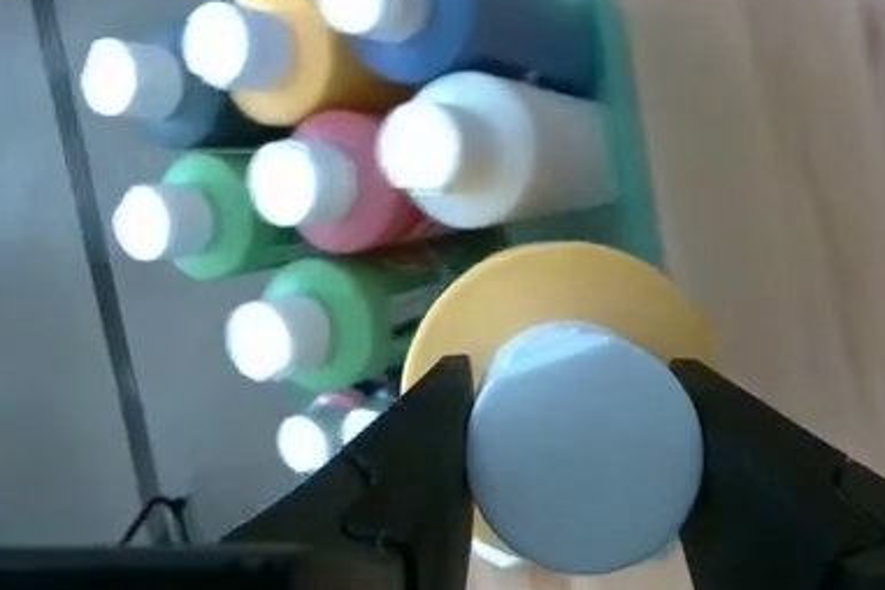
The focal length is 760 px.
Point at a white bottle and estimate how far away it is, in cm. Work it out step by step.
Pixel: (491, 145)
Edges: (478, 73), (505, 222)
Span in pixels = sqrt((505 - 478)**2 + (222 - 73)**2) = 151 px
Real span ~ 4.6 cm
Distance from the camera = focal length * real span / span in pixels = 760 * 4.6 / 151 = 23.2 cm
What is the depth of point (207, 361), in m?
1.630
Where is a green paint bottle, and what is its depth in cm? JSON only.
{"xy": [186, 221], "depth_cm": 26.6}
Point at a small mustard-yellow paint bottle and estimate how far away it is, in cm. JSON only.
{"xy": [263, 49], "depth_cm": 24.2}
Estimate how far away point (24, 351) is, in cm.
189.6
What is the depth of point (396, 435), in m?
0.079
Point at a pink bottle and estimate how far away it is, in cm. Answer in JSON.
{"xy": [321, 189], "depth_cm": 23.4}
